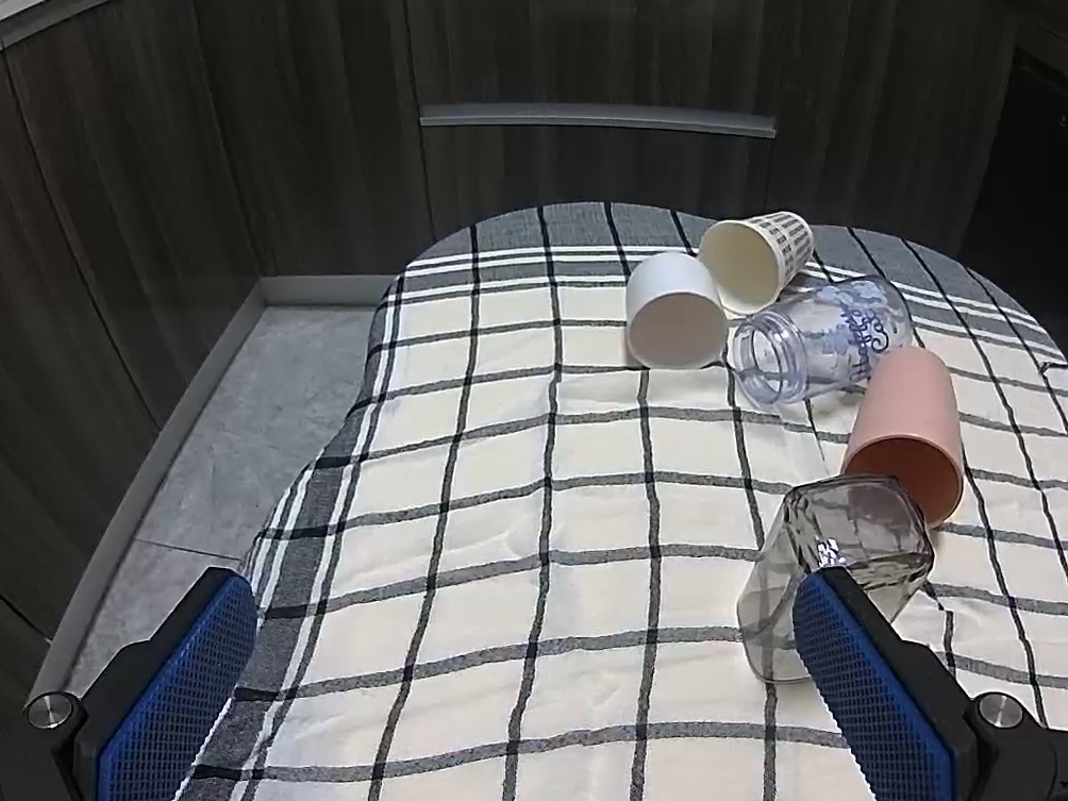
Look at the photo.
the white cup at (677, 326) width, estimated (cm):
6
distant one of the white cup at (677, 326), the cloth:
white cup
